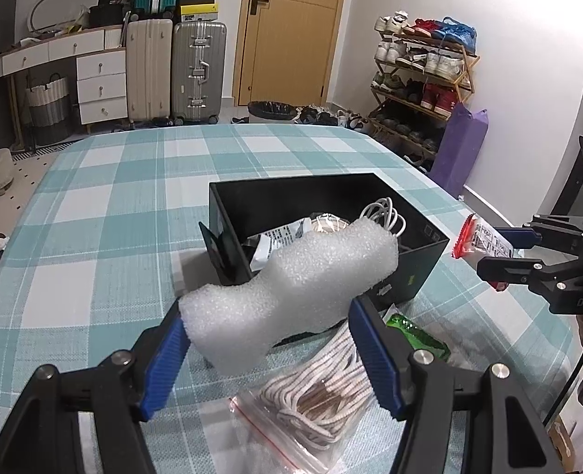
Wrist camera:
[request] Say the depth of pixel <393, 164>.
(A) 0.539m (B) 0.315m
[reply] A
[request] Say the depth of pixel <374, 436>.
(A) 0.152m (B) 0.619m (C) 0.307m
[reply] A
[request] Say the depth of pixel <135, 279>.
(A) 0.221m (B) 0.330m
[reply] A
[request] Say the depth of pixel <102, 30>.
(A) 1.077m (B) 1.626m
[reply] A
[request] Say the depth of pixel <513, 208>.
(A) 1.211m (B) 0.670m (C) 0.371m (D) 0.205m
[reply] A
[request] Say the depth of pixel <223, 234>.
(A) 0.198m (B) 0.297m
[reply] A
